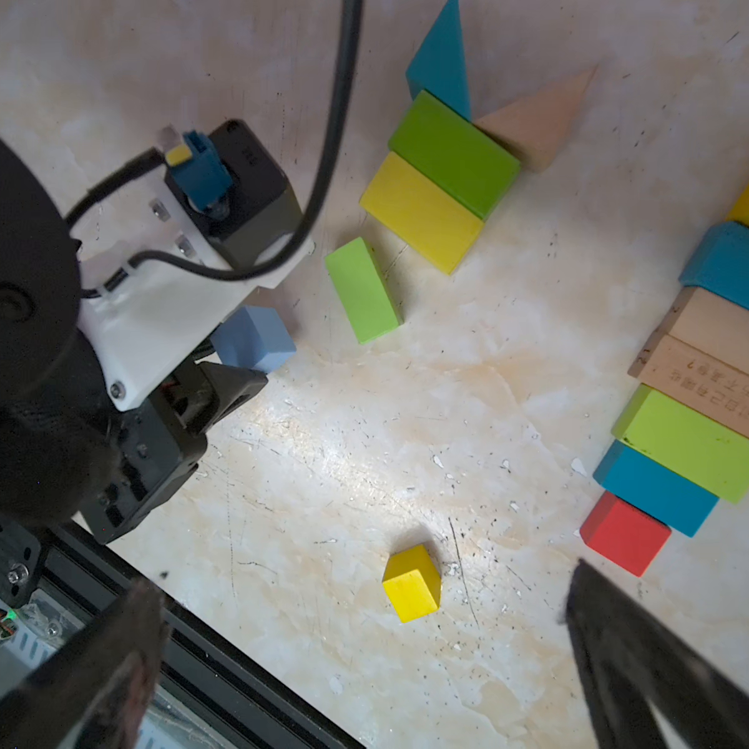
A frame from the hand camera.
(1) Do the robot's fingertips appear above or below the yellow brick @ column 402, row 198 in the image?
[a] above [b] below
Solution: b
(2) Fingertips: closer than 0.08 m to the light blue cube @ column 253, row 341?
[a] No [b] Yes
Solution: a
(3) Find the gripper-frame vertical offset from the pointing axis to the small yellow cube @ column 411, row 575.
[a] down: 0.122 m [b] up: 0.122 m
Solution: a
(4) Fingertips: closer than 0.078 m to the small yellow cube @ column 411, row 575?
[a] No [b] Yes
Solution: a
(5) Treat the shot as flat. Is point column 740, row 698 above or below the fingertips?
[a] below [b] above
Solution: a
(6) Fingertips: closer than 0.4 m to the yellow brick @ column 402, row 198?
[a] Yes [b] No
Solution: a
